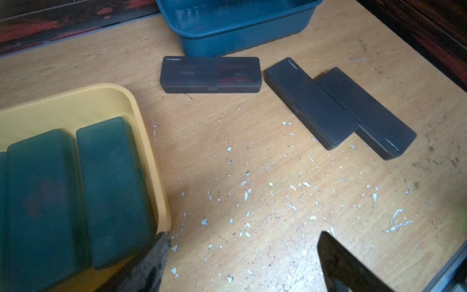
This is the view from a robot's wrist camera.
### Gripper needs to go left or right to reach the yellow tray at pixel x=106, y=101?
left

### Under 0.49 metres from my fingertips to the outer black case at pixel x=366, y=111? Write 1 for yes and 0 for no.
1

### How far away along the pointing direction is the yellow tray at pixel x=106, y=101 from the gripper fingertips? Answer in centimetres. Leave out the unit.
19.6

